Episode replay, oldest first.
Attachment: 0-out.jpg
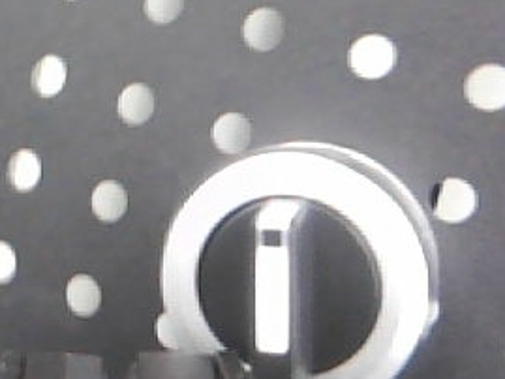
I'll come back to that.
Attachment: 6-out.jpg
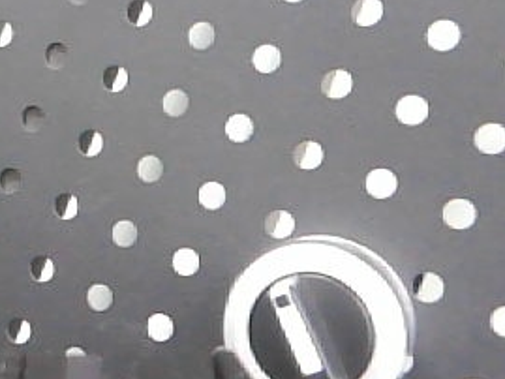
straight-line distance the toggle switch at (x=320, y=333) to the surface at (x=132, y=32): 8.2 cm.
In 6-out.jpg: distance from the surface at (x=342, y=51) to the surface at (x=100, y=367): 12.0 cm.
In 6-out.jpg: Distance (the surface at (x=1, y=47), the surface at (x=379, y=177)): 9.8 cm.
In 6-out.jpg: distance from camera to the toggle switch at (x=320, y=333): 20.0 cm.
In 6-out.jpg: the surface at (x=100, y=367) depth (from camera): 10.8 cm.
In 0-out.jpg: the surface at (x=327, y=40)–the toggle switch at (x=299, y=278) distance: 4.0 cm.
